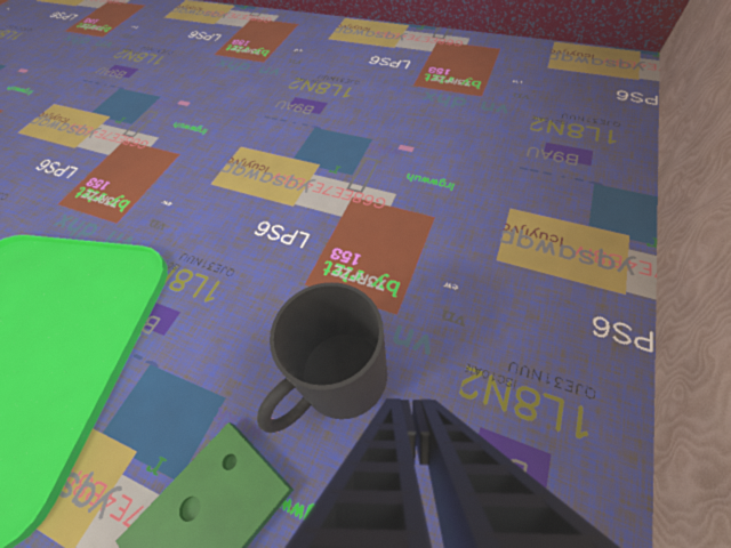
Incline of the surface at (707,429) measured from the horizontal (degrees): 90
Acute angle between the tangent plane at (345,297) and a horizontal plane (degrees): 90
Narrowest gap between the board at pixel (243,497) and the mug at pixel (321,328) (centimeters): 3.0
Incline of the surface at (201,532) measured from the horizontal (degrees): 0
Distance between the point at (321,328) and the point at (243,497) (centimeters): 14.3
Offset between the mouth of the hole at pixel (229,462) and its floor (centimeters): 0.8
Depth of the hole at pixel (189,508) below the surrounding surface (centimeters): 0.5
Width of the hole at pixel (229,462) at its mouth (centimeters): 1.2
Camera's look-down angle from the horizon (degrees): 58
